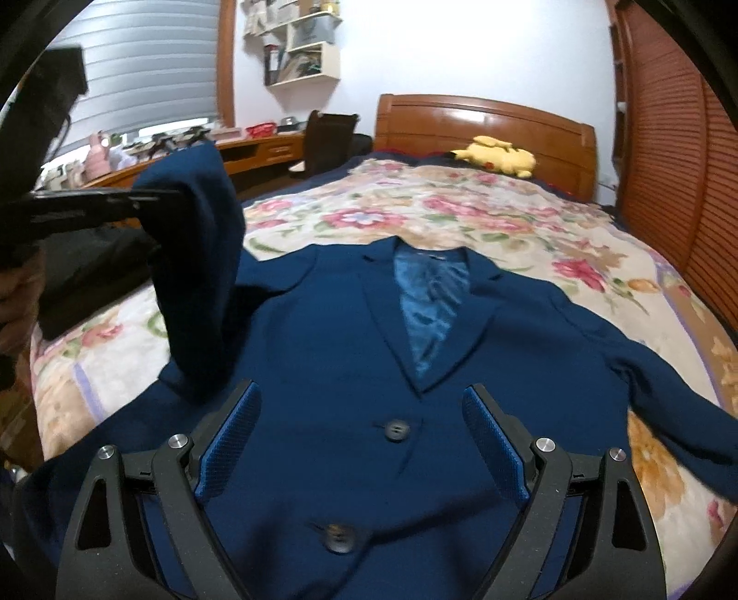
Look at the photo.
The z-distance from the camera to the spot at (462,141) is 1460 millimetres.
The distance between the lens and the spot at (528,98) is 1189 millimetres.
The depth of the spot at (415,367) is 267 millimetres.
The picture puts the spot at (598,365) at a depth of 216 millimetres.
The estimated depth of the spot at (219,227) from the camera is 187 millimetres.
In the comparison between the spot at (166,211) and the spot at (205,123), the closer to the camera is the spot at (166,211).
